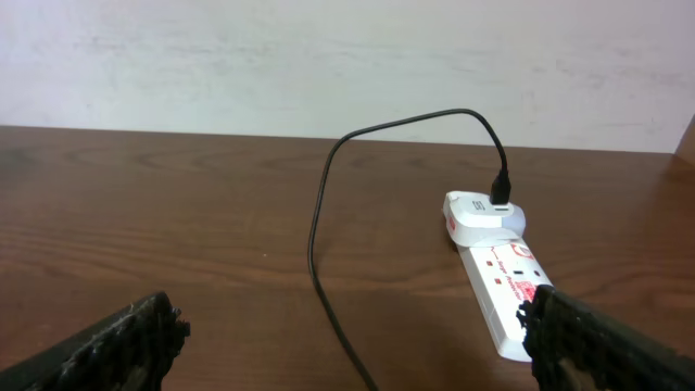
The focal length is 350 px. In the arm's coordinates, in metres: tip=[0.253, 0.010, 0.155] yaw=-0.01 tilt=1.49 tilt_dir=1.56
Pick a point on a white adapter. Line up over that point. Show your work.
White adapter: pixel (485, 226)
Spot straight below the gripper: below the picture
Gap right in the picture ≈ 0.130 m
Gap up in the picture ≈ 0.205 m
Picture right, in the arm's axes = (cos(yaw), sin(yaw)) = (cos(-0.01), sin(-0.01)) = (1.000, -0.010)
Picture up, in the arm's axes = (-sin(yaw), cos(yaw)) = (0.010, 1.000)
Move = gap right × picture right + gap up × picture up = 0.130 × (1.000, -0.010) + 0.205 × (0.010, 1.000) = (0.132, 0.204) m
Goal = tip + move = (0.253, 0.010) + (0.132, 0.204) = (0.385, 0.214) m
Distance to move = √(0.132² + 0.204²) = 0.243 m
Lined up before moving (within 0.02 m)? 0.243 ≥ 0.02, so no
